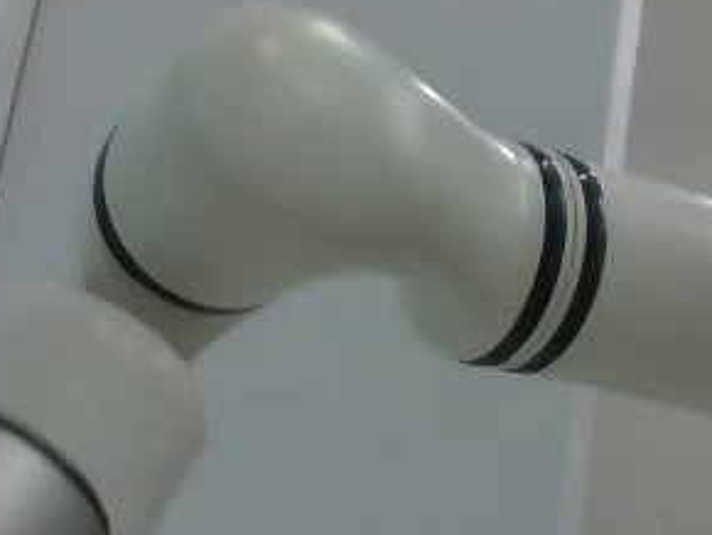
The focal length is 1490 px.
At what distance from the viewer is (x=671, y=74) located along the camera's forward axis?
7.383 ft

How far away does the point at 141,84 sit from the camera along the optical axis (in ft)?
3.173

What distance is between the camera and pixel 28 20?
0.993m

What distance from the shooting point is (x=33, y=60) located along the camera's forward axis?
3.233 ft

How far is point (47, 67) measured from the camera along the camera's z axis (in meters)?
0.982

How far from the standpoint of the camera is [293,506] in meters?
0.850

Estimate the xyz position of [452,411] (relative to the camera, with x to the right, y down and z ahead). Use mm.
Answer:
(55, 82, 857)

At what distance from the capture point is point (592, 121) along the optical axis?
2.972ft

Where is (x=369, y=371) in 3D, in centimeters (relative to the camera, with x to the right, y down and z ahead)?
(0.8, 6.1, 87.2)

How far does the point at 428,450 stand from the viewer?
2.793 ft

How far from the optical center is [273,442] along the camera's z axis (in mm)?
865

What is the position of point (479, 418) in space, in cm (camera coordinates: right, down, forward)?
(7.1, 8.6, 85.4)
